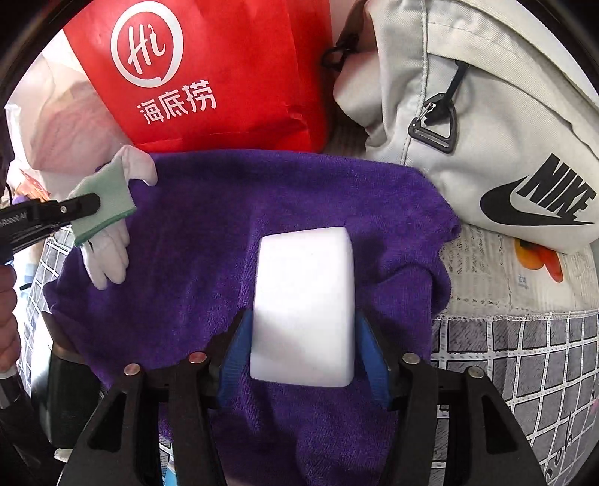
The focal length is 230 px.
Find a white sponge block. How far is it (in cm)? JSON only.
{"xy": [302, 338], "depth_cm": 10.1}
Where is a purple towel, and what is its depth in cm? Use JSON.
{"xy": [198, 227], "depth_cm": 18.2}
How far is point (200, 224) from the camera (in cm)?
18.3
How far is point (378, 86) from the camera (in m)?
0.124
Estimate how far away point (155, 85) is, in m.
0.121
